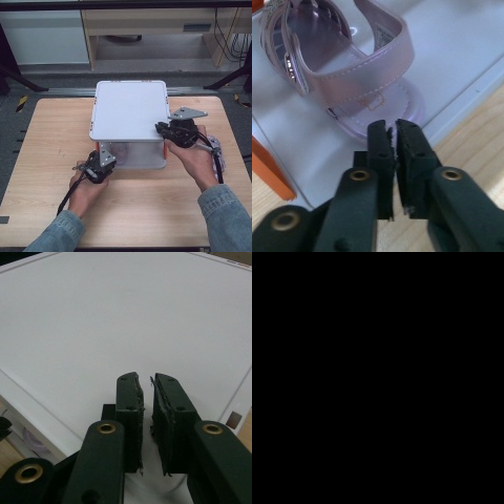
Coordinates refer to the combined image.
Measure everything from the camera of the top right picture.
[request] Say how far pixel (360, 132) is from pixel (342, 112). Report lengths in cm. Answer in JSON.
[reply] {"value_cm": 2}
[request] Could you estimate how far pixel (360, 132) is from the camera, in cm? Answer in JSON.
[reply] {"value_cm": 12}
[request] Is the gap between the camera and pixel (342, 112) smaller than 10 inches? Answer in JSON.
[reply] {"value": true}
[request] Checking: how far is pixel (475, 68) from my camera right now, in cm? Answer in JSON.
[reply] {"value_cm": 16}
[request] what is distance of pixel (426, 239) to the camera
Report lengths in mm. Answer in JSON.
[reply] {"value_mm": 121}
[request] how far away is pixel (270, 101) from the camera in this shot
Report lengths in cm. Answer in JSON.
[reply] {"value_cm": 18}
